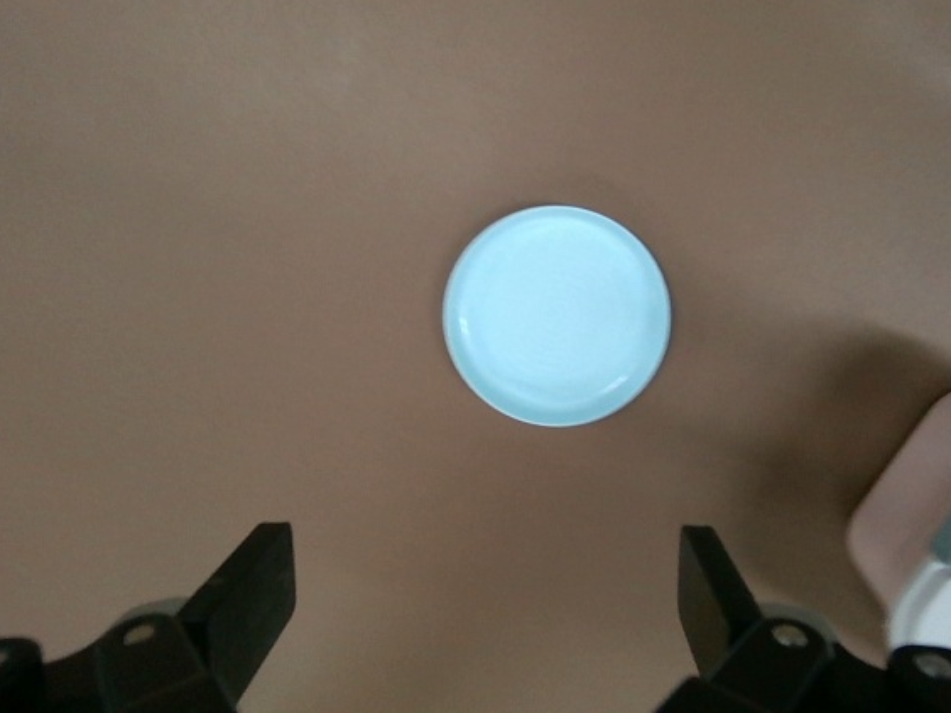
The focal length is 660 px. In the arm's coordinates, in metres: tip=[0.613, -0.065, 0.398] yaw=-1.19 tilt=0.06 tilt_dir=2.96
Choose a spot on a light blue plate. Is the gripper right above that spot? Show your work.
Light blue plate: pixel (558, 308)
Where the gripper would land: (530, 323)
Error right in the picture ≈ 0.024 m
Error up in the picture ≈ 0.013 m
Picture right, in the arm's axes = (cos(yaw), sin(yaw)) = (cos(-1.19), sin(-1.19)) = (0.372, -0.928)
Picture up, in the arm's axes = (-sin(yaw), cos(yaw)) = (0.928, 0.372)
Move = error right · picture right + error up · picture up = 0.024 · (0.372, -0.928) + 0.013 · (0.928, 0.372) = (0.021, -0.017) m
Target = tip + move = (0.613, -0.065) + (0.021, -0.017) = (0.634, -0.082) m
Length of the move = √(0.021² + (-0.017)²) = 0.027 m
Lined up (within 0.02 m)? 0.027 ≥ 0.02, so no
